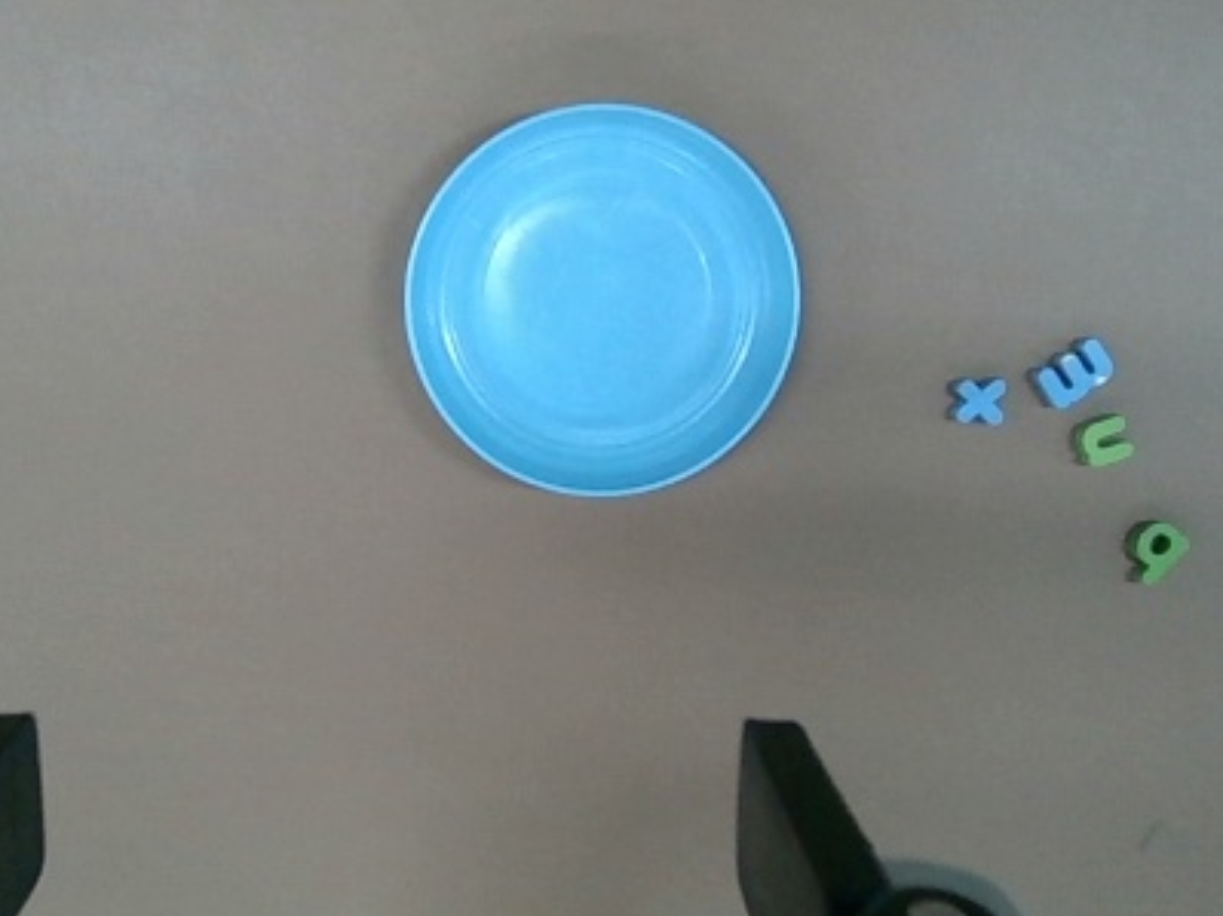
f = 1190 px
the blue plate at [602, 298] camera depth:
0.622 meters
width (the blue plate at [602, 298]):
0.200 meters
